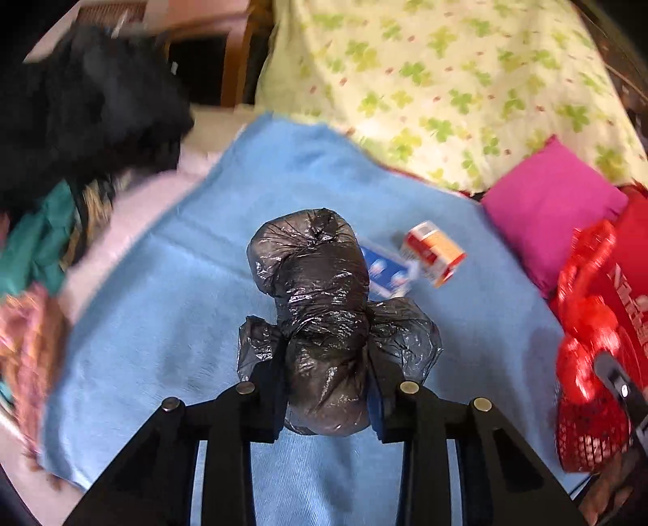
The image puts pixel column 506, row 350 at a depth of 262 millimeters.
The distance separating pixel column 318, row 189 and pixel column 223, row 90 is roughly 616 millimeters.
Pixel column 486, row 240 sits 465 millimeters from the camera.
